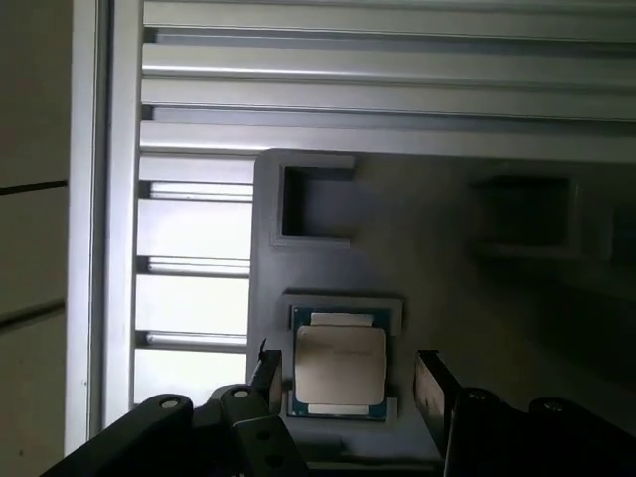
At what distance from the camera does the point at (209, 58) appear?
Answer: roughly 201 mm
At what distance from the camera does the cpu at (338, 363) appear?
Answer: roughly 184 mm
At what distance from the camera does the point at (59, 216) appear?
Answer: roughly 1027 mm
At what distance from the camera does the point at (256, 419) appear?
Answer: roughly 93 mm
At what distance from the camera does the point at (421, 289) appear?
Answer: roughly 197 mm
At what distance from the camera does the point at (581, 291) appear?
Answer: roughly 196 mm
